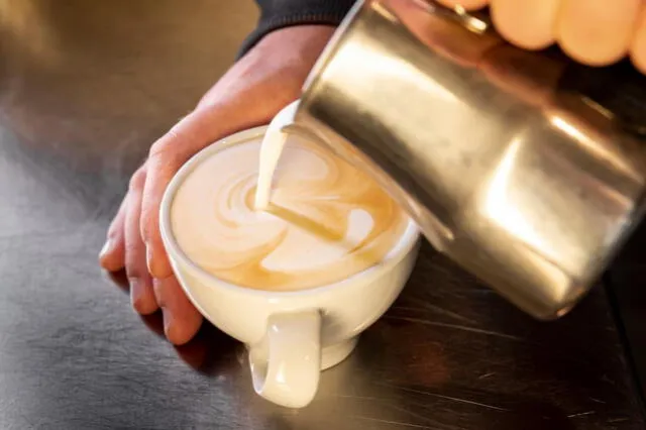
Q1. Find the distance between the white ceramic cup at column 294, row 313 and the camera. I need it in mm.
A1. Somewhere near 470 millimetres.

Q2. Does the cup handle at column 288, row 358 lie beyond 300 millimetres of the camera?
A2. yes

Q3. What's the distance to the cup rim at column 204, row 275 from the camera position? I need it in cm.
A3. 47.9 centimetres from the camera.

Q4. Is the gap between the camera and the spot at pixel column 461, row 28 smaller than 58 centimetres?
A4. yes

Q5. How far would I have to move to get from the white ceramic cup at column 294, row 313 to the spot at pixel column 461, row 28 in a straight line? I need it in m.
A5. Just about 0.128 metres.

